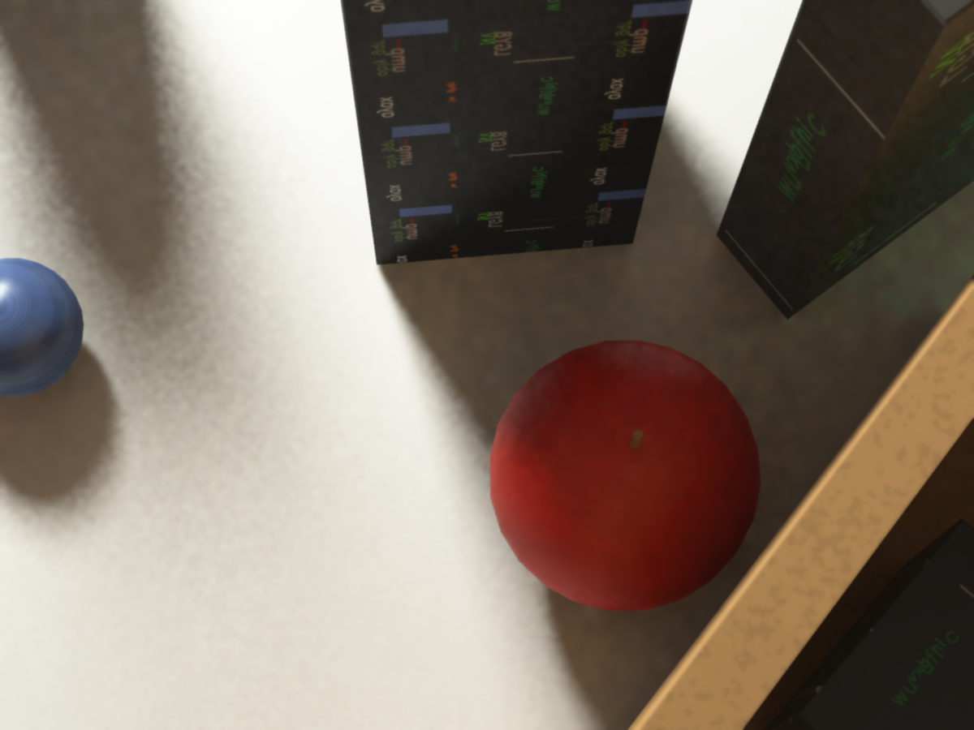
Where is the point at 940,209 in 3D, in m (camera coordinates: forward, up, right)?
(0.572, 0.047, 0.138)

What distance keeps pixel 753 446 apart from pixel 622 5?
0.453ft

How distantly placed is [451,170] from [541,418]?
7.0 cm

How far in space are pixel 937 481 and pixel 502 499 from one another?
5.32 inches

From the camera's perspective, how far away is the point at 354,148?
57.5 centimetres

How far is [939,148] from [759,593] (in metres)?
0.210

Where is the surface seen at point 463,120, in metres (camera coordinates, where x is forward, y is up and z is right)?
(0.468, 0.061, -0.006)

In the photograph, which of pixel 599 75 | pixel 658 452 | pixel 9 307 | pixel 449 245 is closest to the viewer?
pixel 599 75

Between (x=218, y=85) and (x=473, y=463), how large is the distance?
144 millimetres

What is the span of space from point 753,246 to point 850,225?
2.08 inches

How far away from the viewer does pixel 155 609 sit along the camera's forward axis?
1.753 ft

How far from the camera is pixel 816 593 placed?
316 millimetres

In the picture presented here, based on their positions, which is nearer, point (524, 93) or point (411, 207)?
point (524, 93)

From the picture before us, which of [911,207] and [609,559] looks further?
[911,207]

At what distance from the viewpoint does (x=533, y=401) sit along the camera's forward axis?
1.624 ft

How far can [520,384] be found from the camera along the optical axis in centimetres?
55.4

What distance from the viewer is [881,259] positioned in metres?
0.567

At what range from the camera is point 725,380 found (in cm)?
55.5

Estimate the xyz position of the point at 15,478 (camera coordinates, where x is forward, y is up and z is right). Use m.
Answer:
(0.545, -0.033, -0.137)

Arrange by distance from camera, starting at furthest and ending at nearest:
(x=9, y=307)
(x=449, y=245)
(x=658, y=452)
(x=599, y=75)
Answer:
1. (x=449, y=245)
2. (x=9, y=307)
3. (x=658, y=452)
4. (x=599, y=75)

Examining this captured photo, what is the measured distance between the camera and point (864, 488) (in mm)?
321

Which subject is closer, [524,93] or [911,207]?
[524,93]

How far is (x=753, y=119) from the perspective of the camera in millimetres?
579
